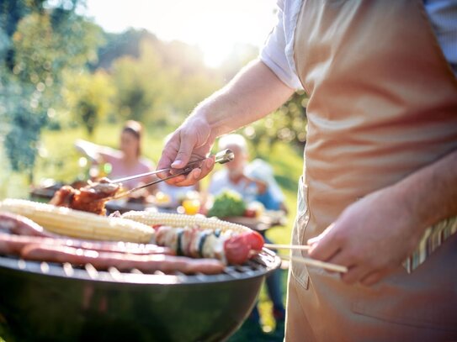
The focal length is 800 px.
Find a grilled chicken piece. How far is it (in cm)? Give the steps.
Location: (87, 197)
Endpoints: (50, 202), (117, 192)
Size in the image = √((117 - 50)² + (202 - 192)²) = 68 px
Actual size ≈ 11.0 cm
Distance = focal length × actual size / size in the image = 800 × 11.0 / 68 = 129.4 cm
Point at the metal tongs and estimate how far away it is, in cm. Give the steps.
Location: (188, 169)
Endpoints: (103, 199), (233, 154)
Size in the image = √((233 - 103)² + (199 - 154)²) = 138 px
Actual size ≈ 24.0 cm
Distance = focal length × actual size / size in the image = 800 × 24.0 / 138 = 139.1 cm
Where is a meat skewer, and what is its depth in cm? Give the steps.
Location: (210, 243)
Endpoints: (156, 237), (261, 249)
Size in the image = √((261 - 156)² + (249 - 237)²) = 106 px
Actual size ≈ 14.3 cm
Distance = focal length × actual size / size in the image = 800 × 14.3 / 106 = 107.9 cm
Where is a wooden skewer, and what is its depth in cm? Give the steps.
Location: (316, 263)
Endpoints: (278, 255), (347, 270)
Size in the image = √((347 - 278)² + (270 - 255)²) = 71 px
Actual size ≈ 8.8 cm
Distance = focal length × actual size / size in the image = 800 × 8.8 / 71 = 99.2 cm
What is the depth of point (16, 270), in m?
0.93
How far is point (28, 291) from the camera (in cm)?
94.3
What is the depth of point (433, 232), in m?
1.06
